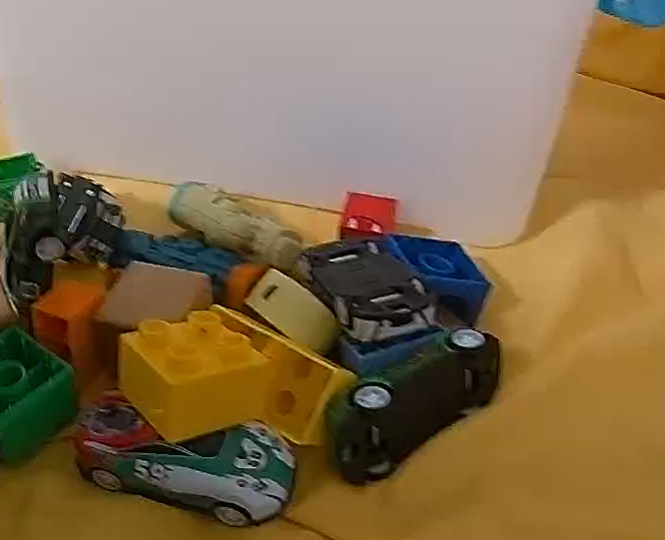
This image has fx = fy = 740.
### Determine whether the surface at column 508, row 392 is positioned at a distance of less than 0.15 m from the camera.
no

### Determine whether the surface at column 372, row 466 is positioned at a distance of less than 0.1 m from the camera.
no

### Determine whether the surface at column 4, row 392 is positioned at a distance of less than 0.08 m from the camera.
no

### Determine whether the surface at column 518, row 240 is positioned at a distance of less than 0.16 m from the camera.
no

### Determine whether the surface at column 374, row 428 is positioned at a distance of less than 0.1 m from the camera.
no

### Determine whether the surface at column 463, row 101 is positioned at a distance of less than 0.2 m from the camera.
no

